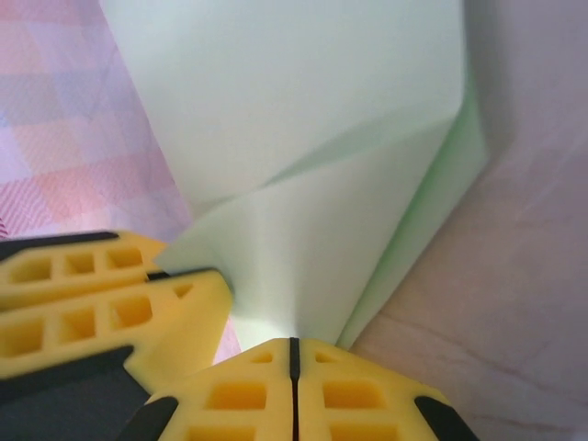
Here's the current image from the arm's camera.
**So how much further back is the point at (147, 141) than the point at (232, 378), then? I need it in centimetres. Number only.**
5.7

